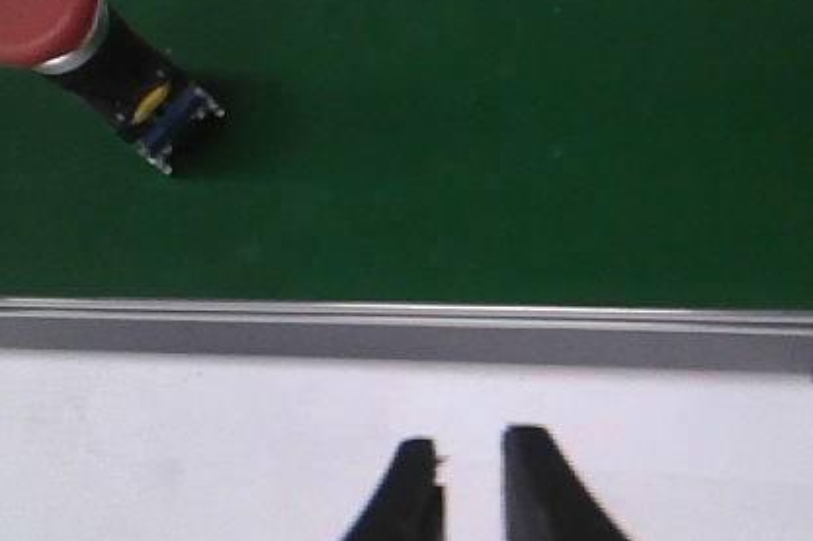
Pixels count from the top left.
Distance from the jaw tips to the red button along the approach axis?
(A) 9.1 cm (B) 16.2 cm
B
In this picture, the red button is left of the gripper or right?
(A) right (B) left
B
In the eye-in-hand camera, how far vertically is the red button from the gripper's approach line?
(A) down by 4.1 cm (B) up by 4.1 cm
B
